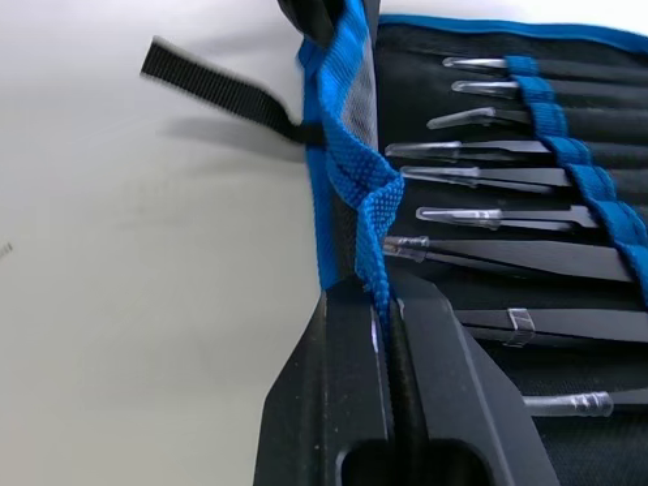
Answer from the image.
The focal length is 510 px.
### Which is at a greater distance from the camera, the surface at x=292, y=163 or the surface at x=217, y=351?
The surface at x=292, y=163.

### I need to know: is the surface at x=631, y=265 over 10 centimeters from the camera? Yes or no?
Yes.

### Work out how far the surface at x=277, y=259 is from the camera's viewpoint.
Around 15.1 centimeters.

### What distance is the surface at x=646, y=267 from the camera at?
Around 14.9 centimeters.

